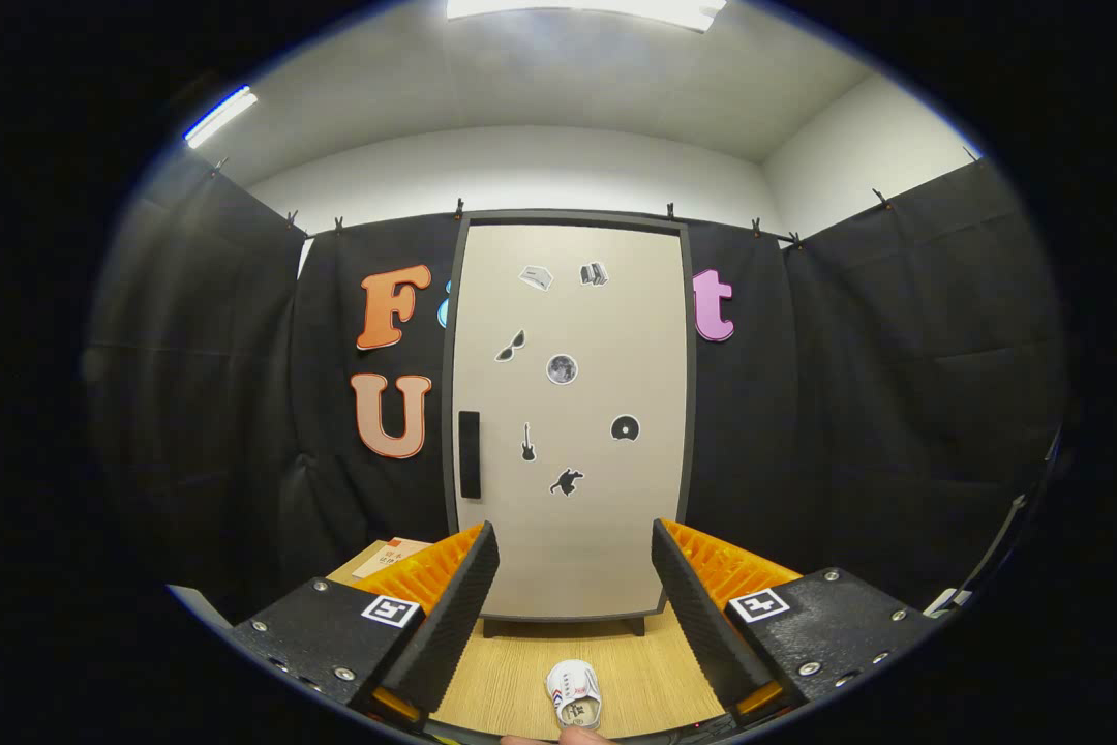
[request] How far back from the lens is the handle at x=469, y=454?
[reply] about 0.446 meters
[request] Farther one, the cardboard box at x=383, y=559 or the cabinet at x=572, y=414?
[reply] the cardboard box
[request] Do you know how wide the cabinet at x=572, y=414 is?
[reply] about 0.363 meters
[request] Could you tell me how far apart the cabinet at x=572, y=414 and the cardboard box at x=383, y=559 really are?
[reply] about 0.671 meters
